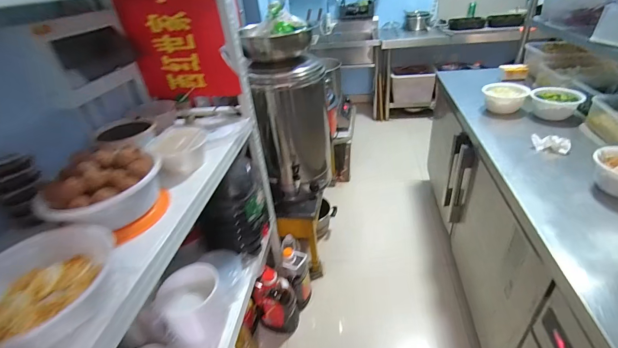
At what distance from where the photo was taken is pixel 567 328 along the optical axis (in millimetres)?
702

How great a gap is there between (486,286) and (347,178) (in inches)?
60.28

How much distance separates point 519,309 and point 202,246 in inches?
43.03

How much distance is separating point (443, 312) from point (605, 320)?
97.4 cm

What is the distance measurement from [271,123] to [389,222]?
125.8 cm

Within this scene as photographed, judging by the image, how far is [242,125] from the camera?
3.772 ft

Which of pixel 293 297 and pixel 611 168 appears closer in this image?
pixel 611 168

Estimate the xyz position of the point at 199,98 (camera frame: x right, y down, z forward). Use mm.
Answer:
(-427, -292, 1243)

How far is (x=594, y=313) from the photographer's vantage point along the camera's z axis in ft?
2.009

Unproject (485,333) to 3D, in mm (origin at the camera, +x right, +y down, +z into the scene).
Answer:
(691, 623, 1216)

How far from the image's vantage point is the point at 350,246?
2197 millimetres

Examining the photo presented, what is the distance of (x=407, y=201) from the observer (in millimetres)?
2374

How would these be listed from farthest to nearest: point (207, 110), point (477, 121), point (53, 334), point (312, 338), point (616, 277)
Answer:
1. point (312, 338)
2. point (477, 121)
3. point (207, 110)
4. point (616, 277)
5. point (53, 334)

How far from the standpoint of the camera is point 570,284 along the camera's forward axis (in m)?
0.676

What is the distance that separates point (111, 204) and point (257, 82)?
946 mm

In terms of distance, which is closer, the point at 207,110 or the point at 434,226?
the point at 207,110

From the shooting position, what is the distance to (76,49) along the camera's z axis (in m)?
0.848

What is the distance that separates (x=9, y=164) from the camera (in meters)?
0.710

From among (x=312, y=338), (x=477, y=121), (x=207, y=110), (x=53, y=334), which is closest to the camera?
(x=53, y=334)

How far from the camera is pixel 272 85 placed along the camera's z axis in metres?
1.400

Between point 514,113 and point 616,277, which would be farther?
point 514,113

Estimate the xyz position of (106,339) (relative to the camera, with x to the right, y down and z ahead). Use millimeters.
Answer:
(-323, 264, 503)

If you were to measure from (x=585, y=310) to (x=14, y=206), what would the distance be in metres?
1.249
